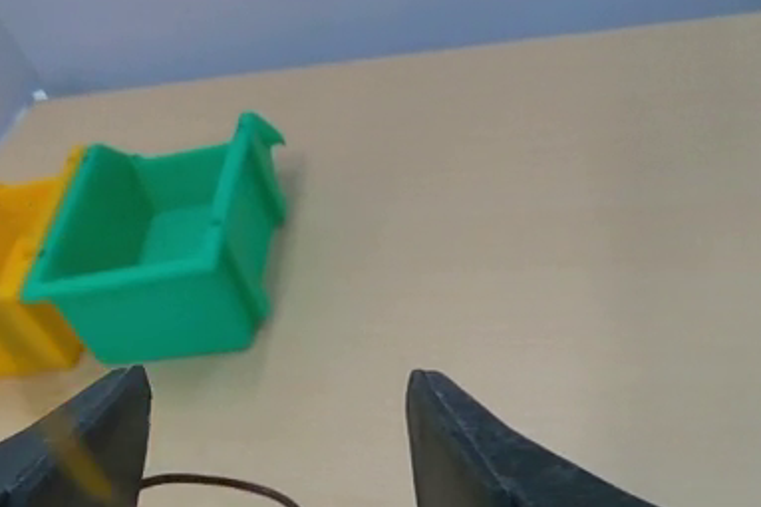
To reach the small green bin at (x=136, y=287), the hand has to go left.
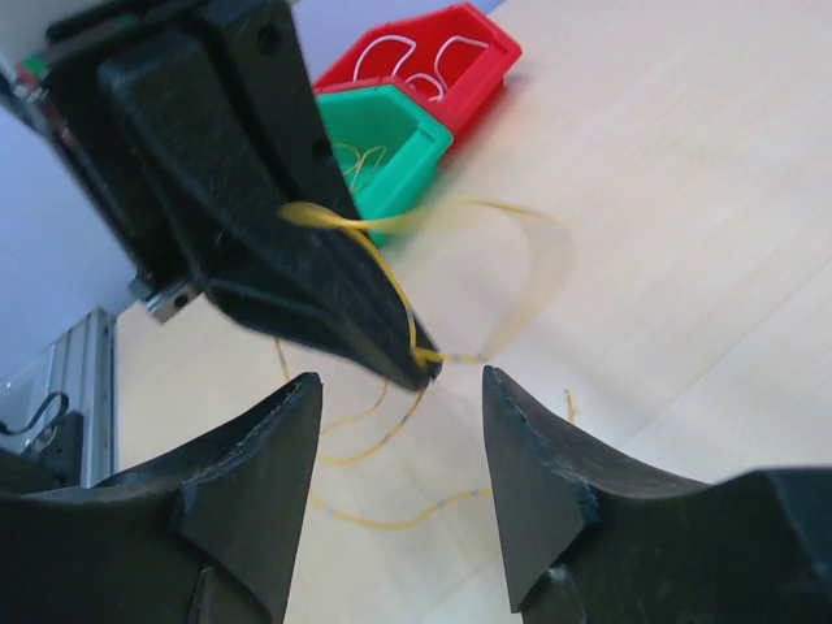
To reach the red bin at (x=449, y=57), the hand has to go right.
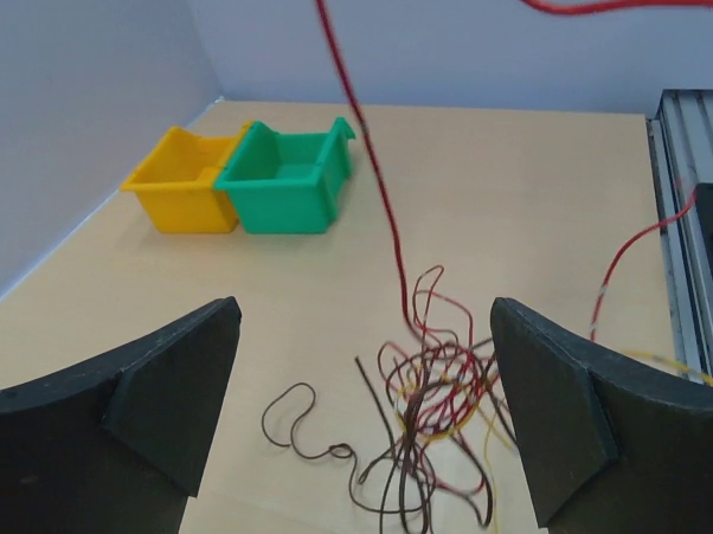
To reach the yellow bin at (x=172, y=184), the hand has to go left.
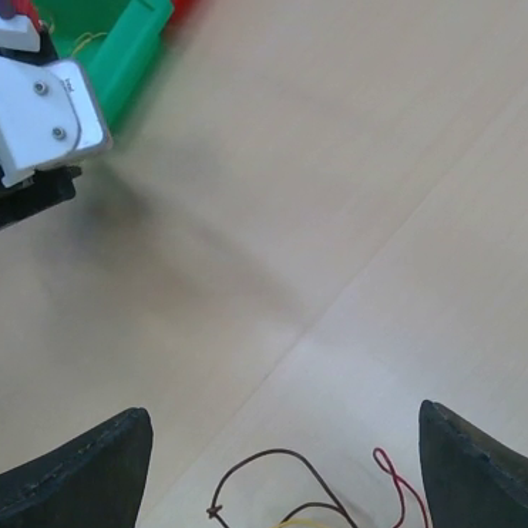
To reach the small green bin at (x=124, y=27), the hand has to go left.
